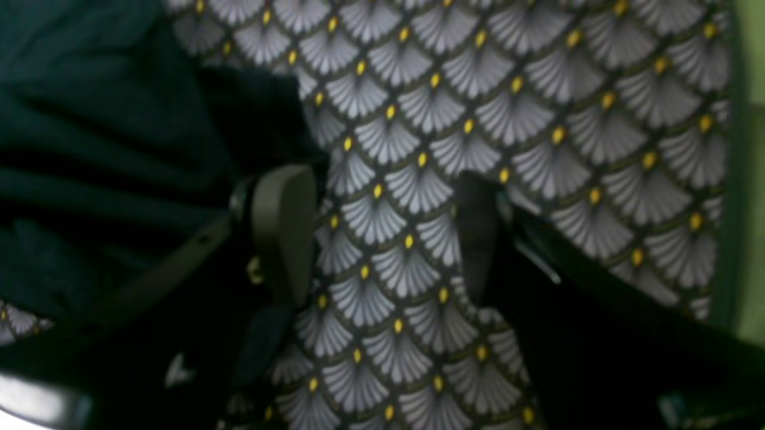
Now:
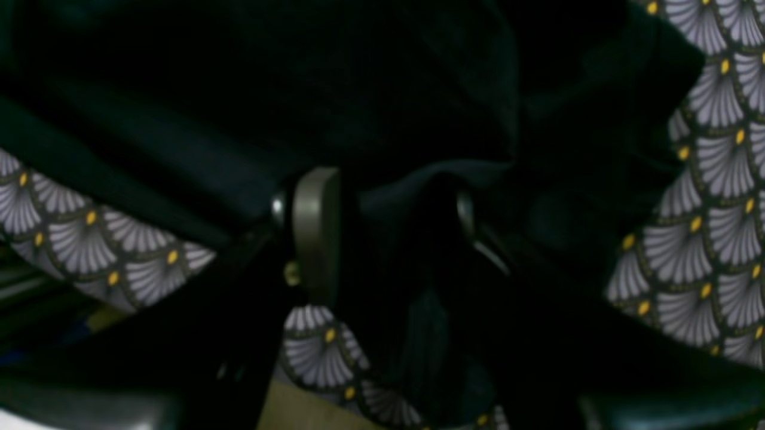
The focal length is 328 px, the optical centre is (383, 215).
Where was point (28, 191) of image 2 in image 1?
out of view
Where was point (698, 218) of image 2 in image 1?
[378, 186]
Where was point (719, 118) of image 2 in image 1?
[367, 107]
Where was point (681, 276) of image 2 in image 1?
[382, 236]
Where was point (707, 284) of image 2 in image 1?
[408, 236]
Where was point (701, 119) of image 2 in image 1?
[352, 114]
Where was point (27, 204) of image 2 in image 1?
out of view
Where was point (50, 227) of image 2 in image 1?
out of view
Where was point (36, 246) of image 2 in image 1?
out of view
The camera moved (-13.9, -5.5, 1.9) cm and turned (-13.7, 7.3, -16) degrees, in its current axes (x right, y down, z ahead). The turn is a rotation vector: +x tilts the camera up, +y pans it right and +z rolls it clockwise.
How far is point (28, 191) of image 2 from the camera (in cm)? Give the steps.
In image 1: out of view, so can't triangulate
Depth by eye ≈ 13.7 cm
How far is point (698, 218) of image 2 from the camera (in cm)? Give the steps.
In image 1: (378, 186)
Lens distortion: small
With the camera's turn undone = (378, 186) rotated by (13.7, -7.3, 16) degrees = (355, 98)
Parallax in x = 355 − 698 = -343 px
Pixels from centre = 355 − 383 = -28 px
Depth = (focal length × move right − pixels from centre × move ahead) / parallax = (328 × (-13.9) − (-28) × 1.9) / (-343) = (-4559.2 − (-53.2)) / (-343) = -4506 / (-343) = 13.1 cm
